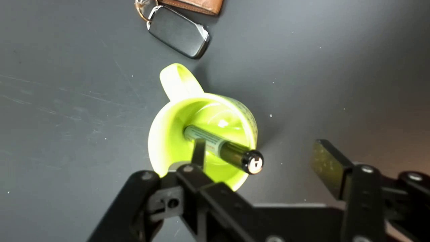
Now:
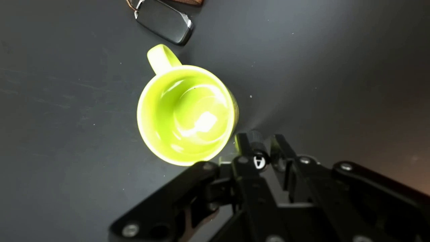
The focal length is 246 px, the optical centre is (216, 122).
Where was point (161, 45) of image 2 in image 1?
[175, 65]
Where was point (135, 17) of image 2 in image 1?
[148, 28]
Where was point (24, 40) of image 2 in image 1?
[35, 49]
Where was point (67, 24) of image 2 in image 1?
[77, 33]
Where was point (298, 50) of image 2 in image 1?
[326, 67]
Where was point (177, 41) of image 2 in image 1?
[192, 54]
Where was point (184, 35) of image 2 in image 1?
[200, 48]
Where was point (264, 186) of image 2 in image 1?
on the gripper
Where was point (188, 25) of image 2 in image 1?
[204, 38]
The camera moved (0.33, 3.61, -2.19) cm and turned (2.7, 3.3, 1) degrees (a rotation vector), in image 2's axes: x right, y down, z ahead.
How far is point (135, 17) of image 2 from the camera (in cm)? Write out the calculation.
Match in image 1: (148, 28)
Lens distortion: small
Without the rotation = (148, 28) rotated by (-2.7, -3.3, -1) degrees = (132, 41)
Disparity in y = 41 - 17 = 24 px
Pixels from centre = 41 - 122 = -81 px
Depth = (focal length * move down - pixels from centre * move ahead) / disparity = (246 * 3.61 - (-81) * (-2.19)) / 24 = (888.06 - 177.39) / 24 = 710.67 / 24 = 29.6 cm
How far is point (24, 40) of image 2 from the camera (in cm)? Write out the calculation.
Match in image 1: (35, 49)
Lens distortion: small
Without the rotation = (35, 49) rotated by (-2.7, -3.3, -1) degrees = (14, 62)
Disparity in y = 62 - 40 = 22 px
Pixels from centre = 62 - 122 = -60 px
Depth = (focal length * move down - pixels from centre * move ahead) / disparity = (246 * 3.61 - (-60) * (-2.19)) / 22 = (888.06 - 131.4) / 22 = 756.66 / 22 = 34.4 cm
